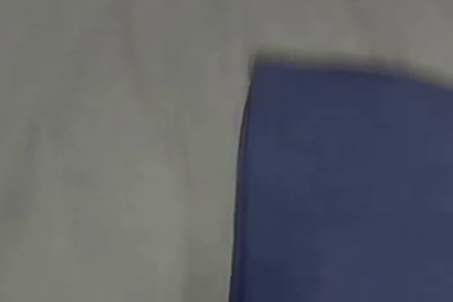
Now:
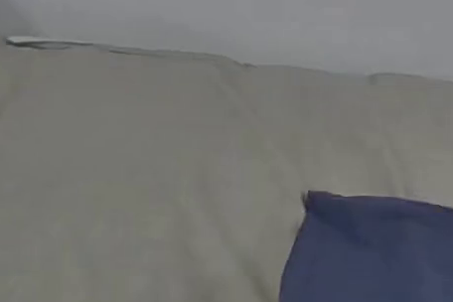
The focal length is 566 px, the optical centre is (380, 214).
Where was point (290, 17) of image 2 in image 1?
out of view
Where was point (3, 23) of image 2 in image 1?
out of view
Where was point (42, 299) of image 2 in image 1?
out of view
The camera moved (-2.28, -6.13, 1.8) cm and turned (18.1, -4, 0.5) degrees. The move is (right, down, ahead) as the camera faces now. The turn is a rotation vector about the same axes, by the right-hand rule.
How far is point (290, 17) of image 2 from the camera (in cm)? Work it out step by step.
In image 1: out of view, so can't triangulate
Depth ~ 103.7 cm
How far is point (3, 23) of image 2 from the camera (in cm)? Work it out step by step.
In image 1: out of view, so can't triangulate
Depth ~ 100.4 cm
